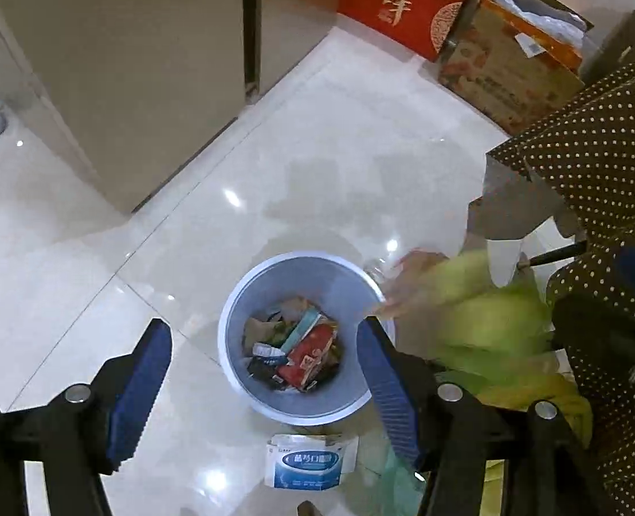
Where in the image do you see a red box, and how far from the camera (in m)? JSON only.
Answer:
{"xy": [399, 6], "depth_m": 0.951}

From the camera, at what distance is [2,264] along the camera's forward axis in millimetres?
634

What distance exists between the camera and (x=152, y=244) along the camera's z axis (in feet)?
2.38

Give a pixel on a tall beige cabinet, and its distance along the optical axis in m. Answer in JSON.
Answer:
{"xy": [147, 51], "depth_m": 0.443}

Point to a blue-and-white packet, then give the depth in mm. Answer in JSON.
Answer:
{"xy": [308, 464], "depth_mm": 609}

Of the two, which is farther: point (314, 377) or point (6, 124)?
point (6, 124)

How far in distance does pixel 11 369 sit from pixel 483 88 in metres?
1.54

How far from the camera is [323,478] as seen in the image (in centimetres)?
60.2

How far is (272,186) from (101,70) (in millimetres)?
485

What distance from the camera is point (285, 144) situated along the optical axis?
861 millimetres

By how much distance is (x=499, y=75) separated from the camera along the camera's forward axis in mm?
886

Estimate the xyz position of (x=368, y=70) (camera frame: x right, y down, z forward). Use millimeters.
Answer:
(180, -585, 1005)

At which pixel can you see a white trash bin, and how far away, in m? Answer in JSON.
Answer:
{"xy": [238, 293], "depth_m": 0.473}

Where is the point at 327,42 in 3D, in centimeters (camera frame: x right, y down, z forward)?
(5.5, -70.4, 101.8)

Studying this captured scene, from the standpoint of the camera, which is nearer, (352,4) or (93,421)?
(93,421)

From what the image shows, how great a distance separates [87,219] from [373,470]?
2.848 ft

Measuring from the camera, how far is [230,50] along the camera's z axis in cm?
64.3

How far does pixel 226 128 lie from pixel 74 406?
2.899ft

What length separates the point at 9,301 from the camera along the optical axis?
613mm

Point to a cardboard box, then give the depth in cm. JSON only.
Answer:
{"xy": [508, 70], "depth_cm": 85.1}

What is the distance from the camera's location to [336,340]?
0.67 m

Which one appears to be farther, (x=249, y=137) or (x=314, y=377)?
(x=249, y=137)

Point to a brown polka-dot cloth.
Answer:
(634, 166)
